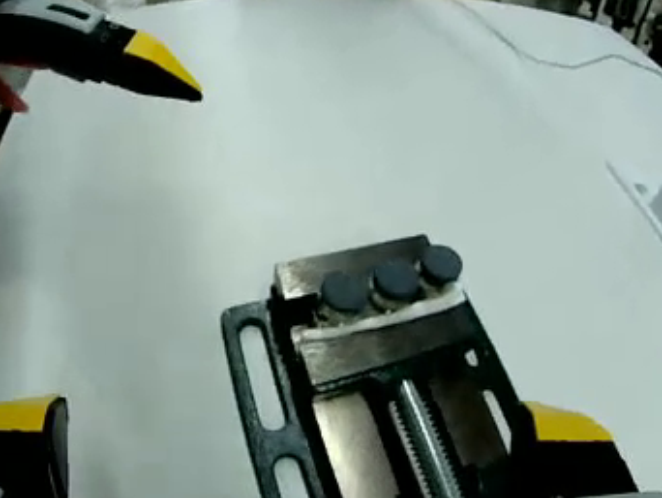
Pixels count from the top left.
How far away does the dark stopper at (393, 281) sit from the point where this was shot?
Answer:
Around 16.2 cm
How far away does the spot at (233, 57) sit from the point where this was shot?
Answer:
Around 38.4 cm
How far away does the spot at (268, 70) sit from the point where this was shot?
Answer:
Around 36.9 cm
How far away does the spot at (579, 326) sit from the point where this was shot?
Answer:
Around 23.0 cm
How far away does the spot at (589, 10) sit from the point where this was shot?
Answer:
Around 293.3 cm
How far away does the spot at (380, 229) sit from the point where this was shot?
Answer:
Around 26.0 cm
